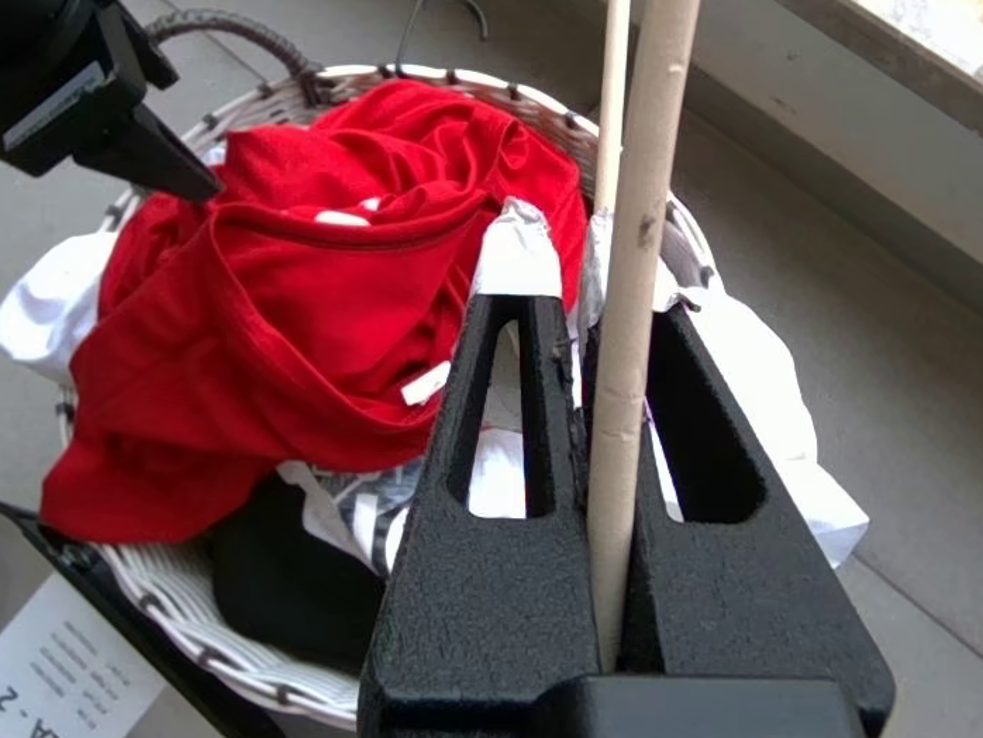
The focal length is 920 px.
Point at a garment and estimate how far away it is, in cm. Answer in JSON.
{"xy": [282, 310], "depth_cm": 40.9}
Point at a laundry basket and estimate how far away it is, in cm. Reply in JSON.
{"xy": [164, 571], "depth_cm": 48.9}
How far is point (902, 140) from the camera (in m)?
0.678
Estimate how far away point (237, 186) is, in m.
0.431
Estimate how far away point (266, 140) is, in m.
0.434
